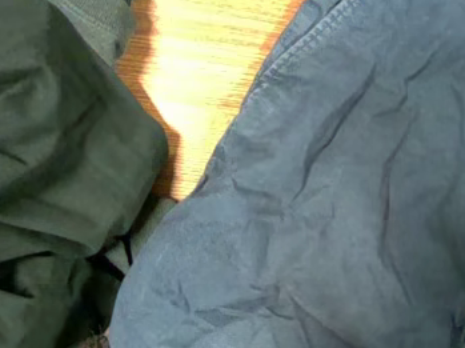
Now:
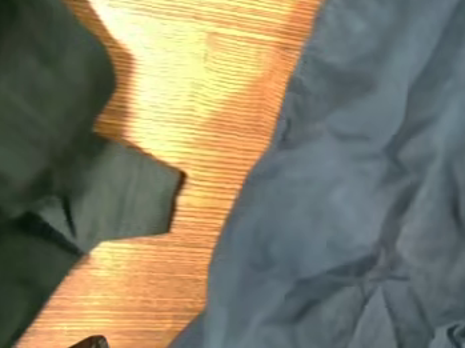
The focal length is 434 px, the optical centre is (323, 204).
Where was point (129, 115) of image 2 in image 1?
[176, 178]
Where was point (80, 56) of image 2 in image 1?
[145, 135]
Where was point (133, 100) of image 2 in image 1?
[179, 167]
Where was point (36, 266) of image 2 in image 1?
[102, 296]
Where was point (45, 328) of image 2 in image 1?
out of view
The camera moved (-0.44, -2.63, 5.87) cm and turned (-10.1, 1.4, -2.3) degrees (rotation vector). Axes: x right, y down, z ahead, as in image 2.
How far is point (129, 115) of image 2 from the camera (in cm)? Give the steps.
Same point in image 1: (176, 178)
Lens distortion: small
Without the rotation = (176, 178) rotated by (10.1, -1.4, 2.3) degrees = (163, 93)
Disparity in x = 163 − 129 = 34 px
Pixels from centre = 163 − 323 = -160 px
Depth = (focal length × move right − pixels from centre × move ahead) ÷ disparity = (434 × (-0.44) − (-160) × 5.87) ÷ 34 = (-190.96 − (-939.2)) ÷ 34 = 748.24 ÷ 34 = 22.0 cm
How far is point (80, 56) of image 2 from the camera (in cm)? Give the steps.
Same point in image 1: (145, 135)
Lens distortion: small
Without the rotation = (145, 135) rotated by (10.1, -1.4, 2.3) degrees = (128, 44)
Disparity in x = 128 − 80 = 48 px
Pixels from centre = 128 − 323 = -195 px
Depth = (focal length × move right − pixels from centre × move ahead) ÷ disparity = (434 × (-0.44) − (-195) × 5.87) ÷ 48 = (-190.96 − (-1144.65)) ÷ 48 = 953.69 ÷ 48 = 19.9 cm
